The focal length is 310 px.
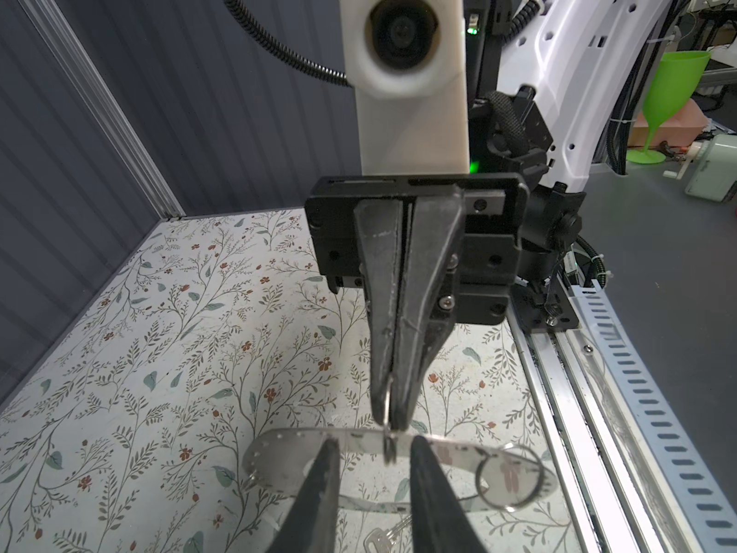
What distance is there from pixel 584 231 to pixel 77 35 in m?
0.957

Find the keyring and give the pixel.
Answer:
(273,450)

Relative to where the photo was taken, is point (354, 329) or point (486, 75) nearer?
point (486, 75)

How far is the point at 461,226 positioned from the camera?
0.125 metres

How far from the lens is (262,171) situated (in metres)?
0.725

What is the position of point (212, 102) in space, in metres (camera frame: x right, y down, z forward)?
(-0.315, -0.328, 0.632)

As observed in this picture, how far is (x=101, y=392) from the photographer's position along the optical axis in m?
0.436

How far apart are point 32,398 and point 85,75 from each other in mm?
543

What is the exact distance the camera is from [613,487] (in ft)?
0.937

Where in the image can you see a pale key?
(379, 542)

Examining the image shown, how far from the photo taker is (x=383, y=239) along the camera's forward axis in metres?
0.121

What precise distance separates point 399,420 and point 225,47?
69.5 cm

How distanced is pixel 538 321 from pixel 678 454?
170 millimetres

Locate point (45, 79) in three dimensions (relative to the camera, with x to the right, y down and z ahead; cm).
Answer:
(-56.6, -32.3, 55.2)

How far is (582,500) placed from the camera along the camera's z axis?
0.926 feet

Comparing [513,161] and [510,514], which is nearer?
[513,161]

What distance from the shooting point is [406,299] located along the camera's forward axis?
106mm

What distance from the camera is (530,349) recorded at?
0.393 metres
